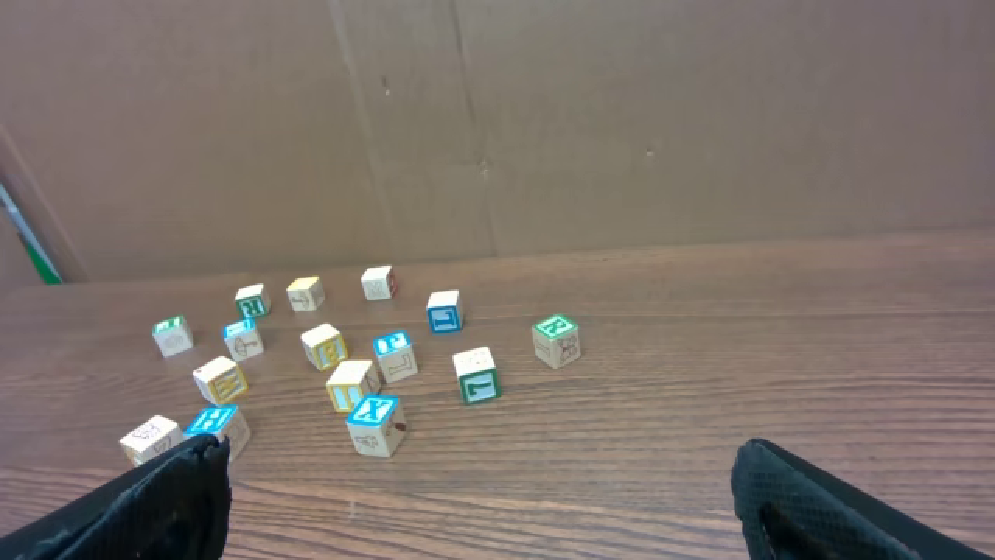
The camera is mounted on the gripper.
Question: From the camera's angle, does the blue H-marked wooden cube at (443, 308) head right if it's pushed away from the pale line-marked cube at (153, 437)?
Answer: yes

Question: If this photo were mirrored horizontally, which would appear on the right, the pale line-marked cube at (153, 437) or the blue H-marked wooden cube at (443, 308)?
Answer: the pale line-marked cube

